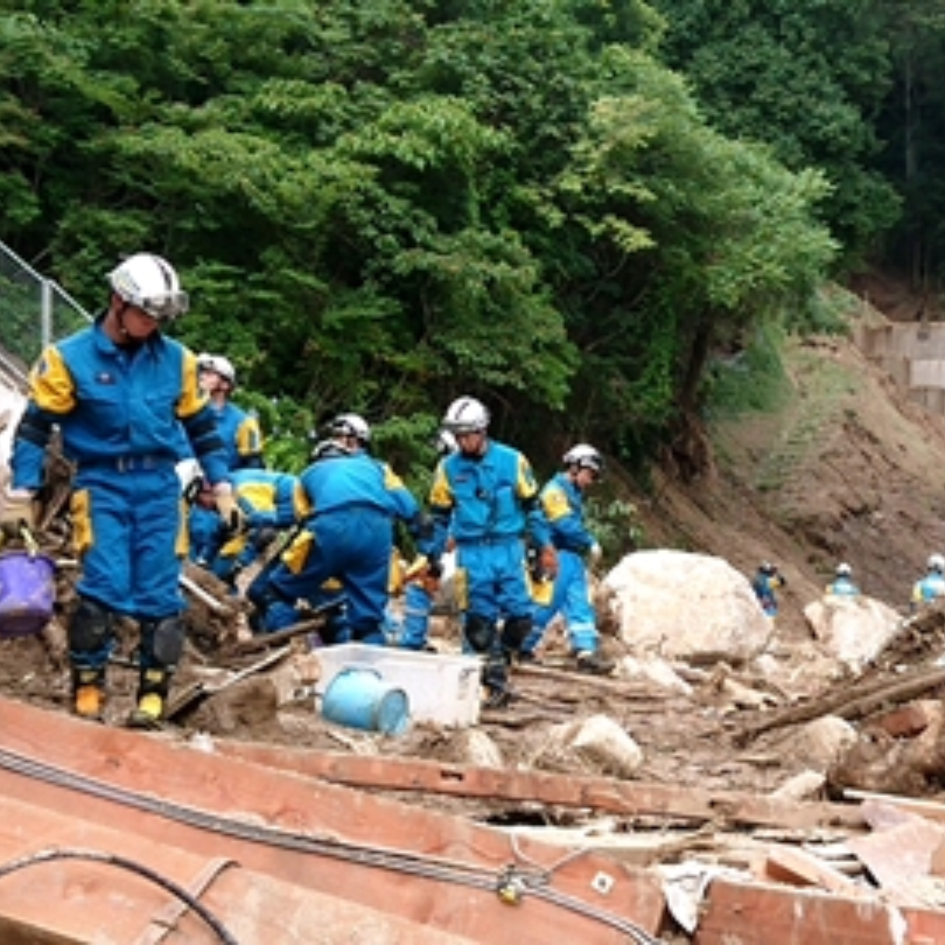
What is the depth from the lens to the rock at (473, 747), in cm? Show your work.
Edges: (449, 749), (501, 749)
Actual size across the view ~ 19.9 cm
Size in the image = 501 - 449 = 52 px
Focal length ~ 1670 px
Depth = focal length * actual size / size in the image = 1670 * 19.9 / 52 = 639.1 cm
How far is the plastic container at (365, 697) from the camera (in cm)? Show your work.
Edges: (320, 696), (411, 717)
Actual size across the view ~ 39.3 cm
Size in the image = sqrt((411 - 320)**2 + (717 - 696)**2) = 93 px
Depth = focal length * actual size / size in the image = 1670 * 39.3 / 93 = 705.7 cm
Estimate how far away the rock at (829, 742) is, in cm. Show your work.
Edges: (798, 765), (844, 719)
Actual size across the view ~ 29.3 cm
Size in the image = sqrt((844 - 798)**2 + (765 - 719)**2) = 65 px
Depth = focal length * actual size / size in the image = 1670 * 29.3 / 65 = 752.8 cm
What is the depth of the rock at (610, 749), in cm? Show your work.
Edges: (576, 725), (642, 764)
Actual size across the view ~ 30.3 cm
Size in the image = sqrt((642 - 576)**2 + (764 - 725)**2) = 77 px
Depth = focal length * actual size / size in the image = 1670 * 30.3 / 77 = 657.2 cm
